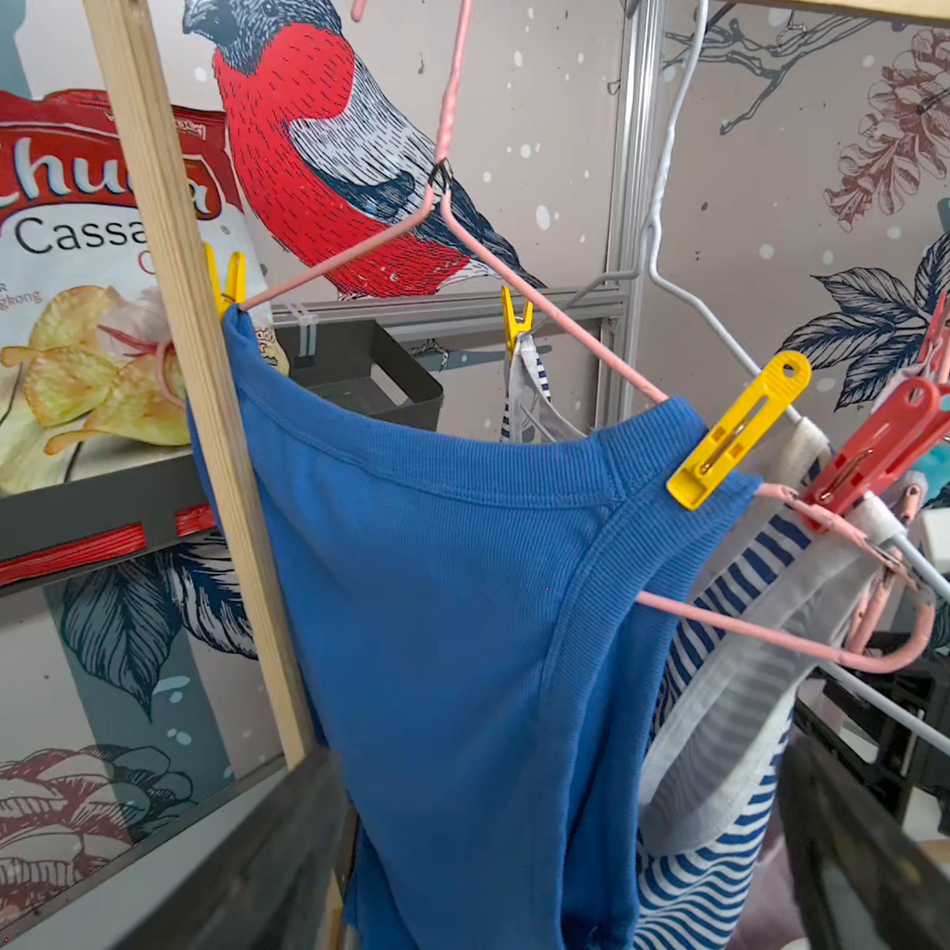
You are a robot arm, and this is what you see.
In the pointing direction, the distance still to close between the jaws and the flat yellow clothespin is 99 mm.
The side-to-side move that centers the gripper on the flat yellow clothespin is 61 mm to the right.
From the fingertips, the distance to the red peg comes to 148 mm.
